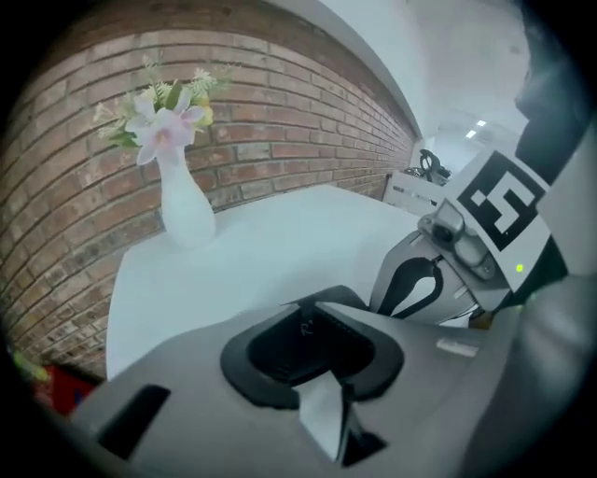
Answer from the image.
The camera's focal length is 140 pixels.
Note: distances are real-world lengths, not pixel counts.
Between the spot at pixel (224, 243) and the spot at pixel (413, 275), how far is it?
roughly 32.3 cm
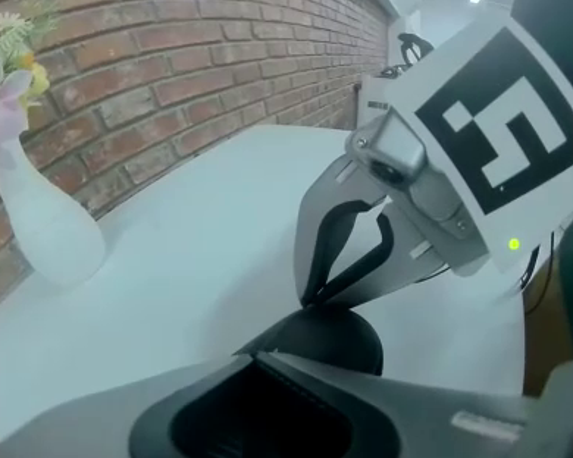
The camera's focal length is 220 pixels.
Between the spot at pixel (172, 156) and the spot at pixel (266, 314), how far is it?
roughly 42.4 cm
